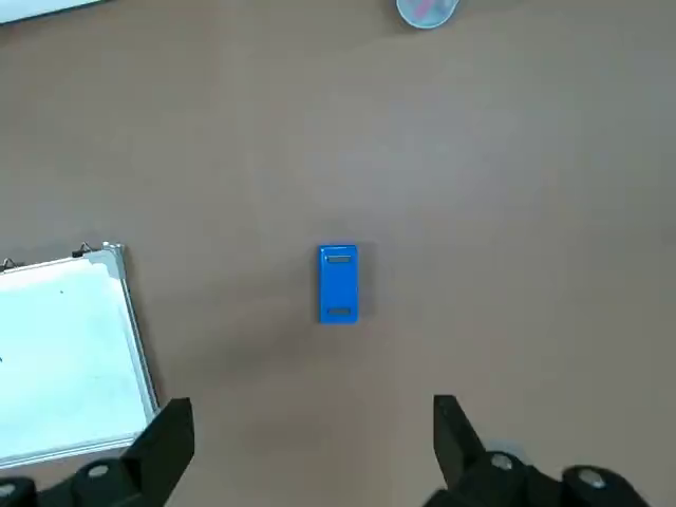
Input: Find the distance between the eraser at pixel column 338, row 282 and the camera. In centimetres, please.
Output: ~55.8 cm
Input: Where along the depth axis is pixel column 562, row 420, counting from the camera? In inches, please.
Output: ~23.9 in
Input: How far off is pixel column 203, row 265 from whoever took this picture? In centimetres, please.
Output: ~59.3 cm
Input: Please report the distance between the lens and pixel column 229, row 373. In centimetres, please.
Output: ~60.9 cm
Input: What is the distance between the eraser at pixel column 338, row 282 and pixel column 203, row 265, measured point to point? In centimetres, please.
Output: ~20.1 cm
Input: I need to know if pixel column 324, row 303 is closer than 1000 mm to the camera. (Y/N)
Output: Y
